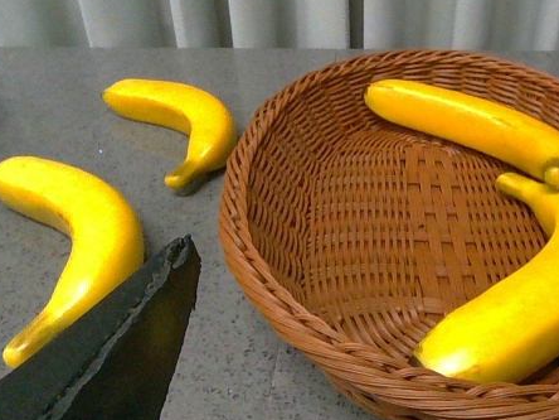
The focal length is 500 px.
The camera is 229 mm above the tabletop.
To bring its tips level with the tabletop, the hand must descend 159 mm.
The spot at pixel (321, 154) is 15 mm above the tabletop.
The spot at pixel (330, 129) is 25 mm above the tabletop.
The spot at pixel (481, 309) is 49 mm above the tabletop.
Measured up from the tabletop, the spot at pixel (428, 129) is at 28 mm.
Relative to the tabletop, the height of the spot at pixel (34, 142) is 0 mm.
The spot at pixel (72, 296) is 35 mm above the tabletop.
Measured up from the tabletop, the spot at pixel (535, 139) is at 51 mm.
